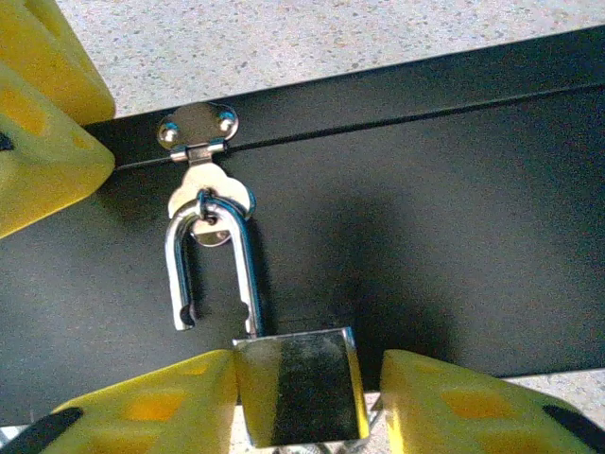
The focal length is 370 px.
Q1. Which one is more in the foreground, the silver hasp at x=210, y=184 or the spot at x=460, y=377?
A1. spot at x=460, y=377

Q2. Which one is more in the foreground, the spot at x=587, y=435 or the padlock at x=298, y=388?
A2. spot at x=587, y=435

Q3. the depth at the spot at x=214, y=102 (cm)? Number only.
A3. 9.7

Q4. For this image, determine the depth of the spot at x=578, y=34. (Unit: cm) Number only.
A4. 8.9

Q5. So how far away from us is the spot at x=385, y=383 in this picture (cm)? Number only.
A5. 8.8

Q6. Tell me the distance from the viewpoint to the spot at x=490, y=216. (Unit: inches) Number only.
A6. 3.7

